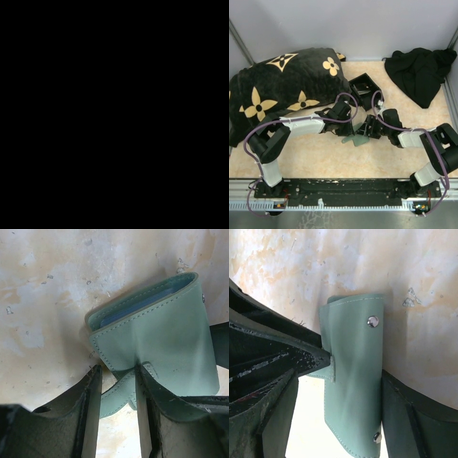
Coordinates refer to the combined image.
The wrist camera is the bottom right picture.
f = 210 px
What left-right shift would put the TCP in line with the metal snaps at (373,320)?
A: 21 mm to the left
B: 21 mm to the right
B: 21 mm to the right
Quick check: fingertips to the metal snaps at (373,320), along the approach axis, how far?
6 mm
